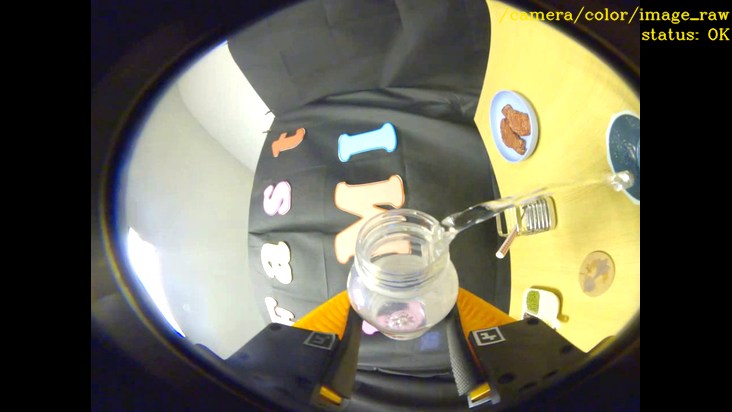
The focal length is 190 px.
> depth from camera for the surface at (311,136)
around 102.9 cm
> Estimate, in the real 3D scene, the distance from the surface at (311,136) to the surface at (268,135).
around 55.4 cm
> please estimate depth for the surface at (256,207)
around 104.6 cm
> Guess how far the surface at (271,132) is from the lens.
around 125.2 cm
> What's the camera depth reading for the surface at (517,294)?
around 32.1 cm
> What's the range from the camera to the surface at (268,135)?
around 126.2 cm
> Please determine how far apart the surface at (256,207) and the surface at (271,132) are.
around 69.1 cm
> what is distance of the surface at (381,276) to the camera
around 8.2 cm
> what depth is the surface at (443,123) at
around 72.7 cm
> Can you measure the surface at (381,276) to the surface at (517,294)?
around 51.2 cm
